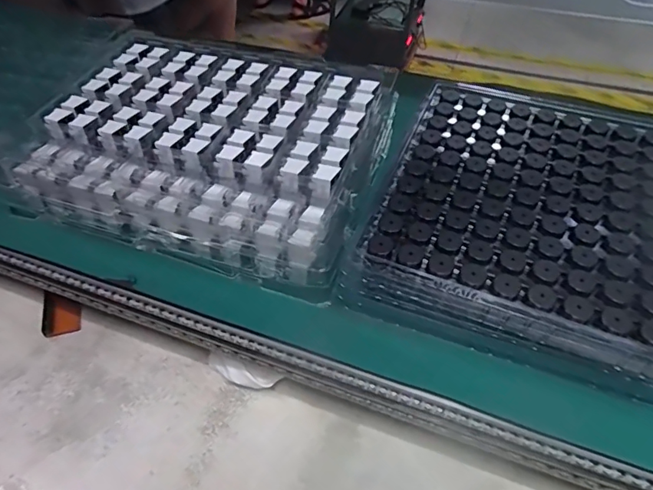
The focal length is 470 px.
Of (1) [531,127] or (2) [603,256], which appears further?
(1) [531,127]

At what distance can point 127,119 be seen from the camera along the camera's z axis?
49.5cm

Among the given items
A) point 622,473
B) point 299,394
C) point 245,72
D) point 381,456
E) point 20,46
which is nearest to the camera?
point 622,473

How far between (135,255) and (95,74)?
9.32 inches

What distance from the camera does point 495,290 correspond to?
37.7 cm

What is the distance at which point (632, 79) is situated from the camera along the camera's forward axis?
221.8 cm

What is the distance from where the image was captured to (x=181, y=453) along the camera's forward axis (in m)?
0.45

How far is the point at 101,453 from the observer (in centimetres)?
44.4

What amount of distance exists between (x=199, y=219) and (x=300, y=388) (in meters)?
0.22

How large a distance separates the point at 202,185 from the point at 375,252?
0.19 m

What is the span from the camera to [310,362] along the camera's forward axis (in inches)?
16.13

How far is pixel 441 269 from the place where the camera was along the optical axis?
0.39 metres

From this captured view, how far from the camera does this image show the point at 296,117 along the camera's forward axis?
507mm

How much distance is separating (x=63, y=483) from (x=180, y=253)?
0.24 meters

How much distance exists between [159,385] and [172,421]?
47 mm

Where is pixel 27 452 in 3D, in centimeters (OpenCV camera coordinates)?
(-29.4, 20.4, 43.9)

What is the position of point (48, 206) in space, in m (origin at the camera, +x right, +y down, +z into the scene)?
(-0.288, -0.040, 0.463)

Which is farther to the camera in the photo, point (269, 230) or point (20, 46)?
point (20, 46)

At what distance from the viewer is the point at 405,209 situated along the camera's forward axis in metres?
0.43

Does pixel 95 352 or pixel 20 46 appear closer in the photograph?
pixel 95 352

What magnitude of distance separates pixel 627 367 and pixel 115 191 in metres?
0.45

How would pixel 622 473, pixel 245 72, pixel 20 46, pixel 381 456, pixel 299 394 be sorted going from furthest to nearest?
pixel 20 46
pixel 245 72
pixel 299 394
pixel 381 456
pixel 622 473

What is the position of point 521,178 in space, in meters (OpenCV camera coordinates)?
(0.183, -0.063, 0.457)
